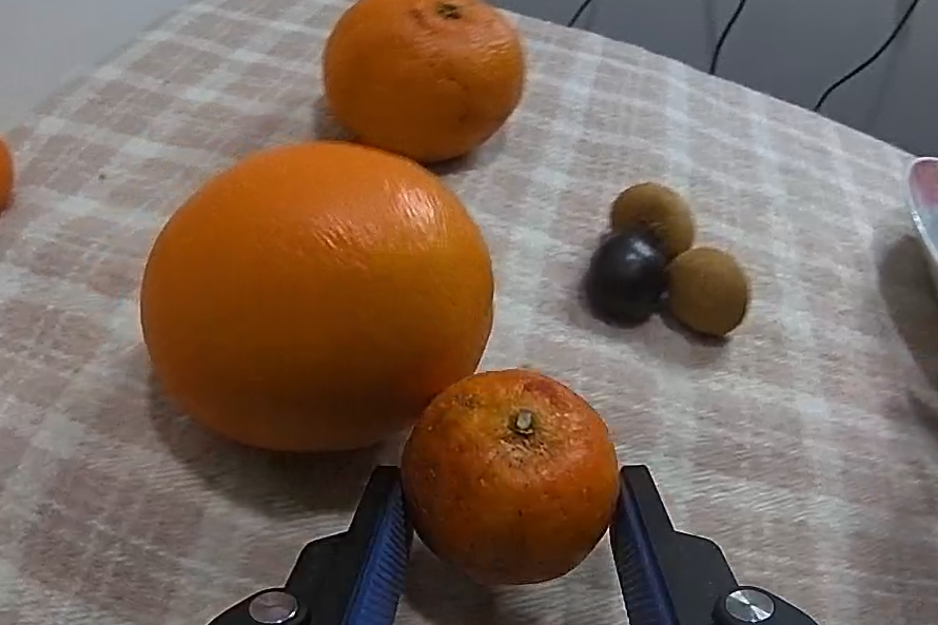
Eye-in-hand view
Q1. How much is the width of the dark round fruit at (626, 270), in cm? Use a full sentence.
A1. To grasp the dark round fruit at (626, 270), the gripper must open about 2 cm.

